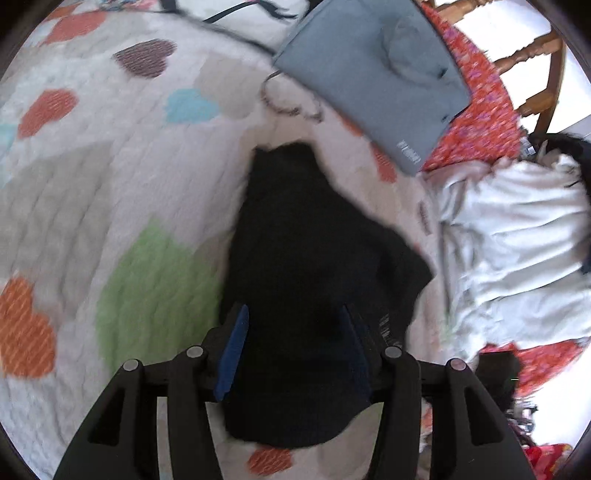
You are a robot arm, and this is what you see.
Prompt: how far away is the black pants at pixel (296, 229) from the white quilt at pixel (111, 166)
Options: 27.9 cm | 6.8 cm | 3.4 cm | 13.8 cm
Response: 13.8 cm

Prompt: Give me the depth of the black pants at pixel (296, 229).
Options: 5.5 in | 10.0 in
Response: 5.5 in

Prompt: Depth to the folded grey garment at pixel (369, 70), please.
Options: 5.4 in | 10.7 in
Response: 10.7 in

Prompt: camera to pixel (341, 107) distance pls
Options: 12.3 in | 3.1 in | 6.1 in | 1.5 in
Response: 12.3 in

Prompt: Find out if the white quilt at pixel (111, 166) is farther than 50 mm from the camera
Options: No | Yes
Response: Yes

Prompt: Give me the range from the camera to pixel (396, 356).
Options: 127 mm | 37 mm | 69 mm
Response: 69 mm

